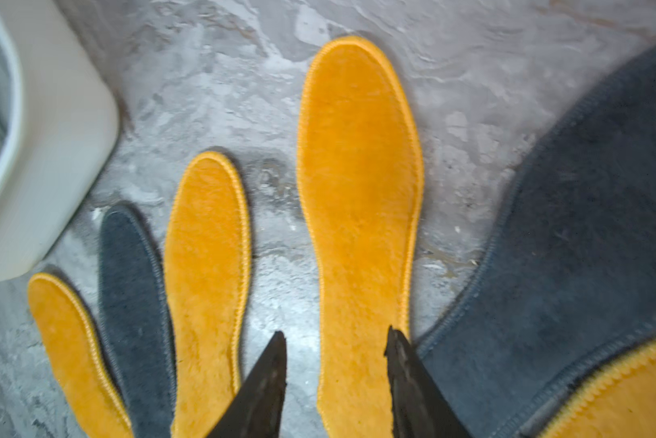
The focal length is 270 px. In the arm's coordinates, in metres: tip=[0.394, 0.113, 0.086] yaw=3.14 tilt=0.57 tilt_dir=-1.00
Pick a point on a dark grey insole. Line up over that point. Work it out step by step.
Dark grey insole: at (619, 223)
Spot straight below the gripper: (378, 285)
Error right in the picture ≈ 0.111 m
Error up in the picture ≈ 0.039 m
Picture right, in the arm's axes = (cos(yaw), sin(yaw)) = (cos(3.14), sin(3.14)) = (-1.000, 0.002)
Picture up, in the arm's axes = (-sin(yaw), cos(yaw)) = (-0.002, -1.000)
Move = error right × picture right + error up × picture up = 0.111 × (-1.000, 0.002) + 0.039 × (-0.002, -1.000) = (-0.111, -0.039) m
New position = tip + move = (0.394, 0.113) + (-0.111, -0.039) = (0.283, 0.074) m
Length of the move = √((-0.111)² + (-0.039)²) = 0.118 m
Lined up before the move (within 0.02 m)? 0.118 ≥ 0.02, so no
